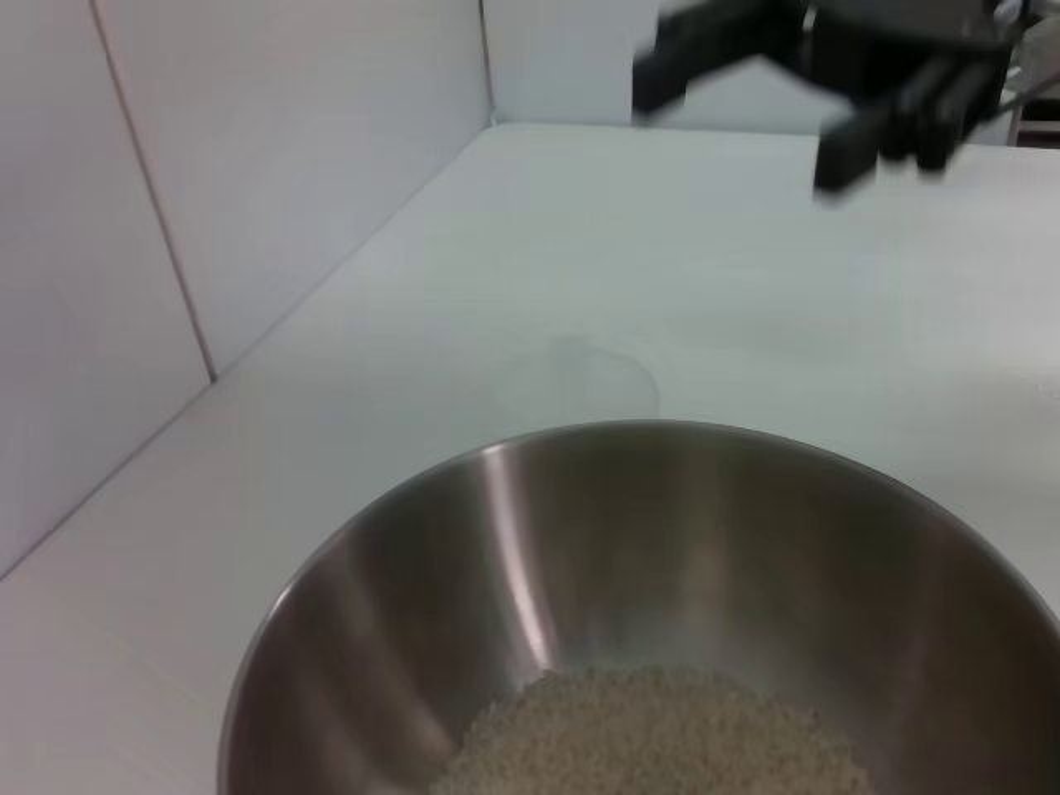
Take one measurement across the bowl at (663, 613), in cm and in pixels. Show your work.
Actual span: about 20.8 cm
Edge pixels: (274, 607), (1047, 607)
Span in the image = 1047 - 274 = 773 px
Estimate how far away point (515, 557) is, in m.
0.35
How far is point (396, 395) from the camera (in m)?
0.54
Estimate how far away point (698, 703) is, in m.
0.35
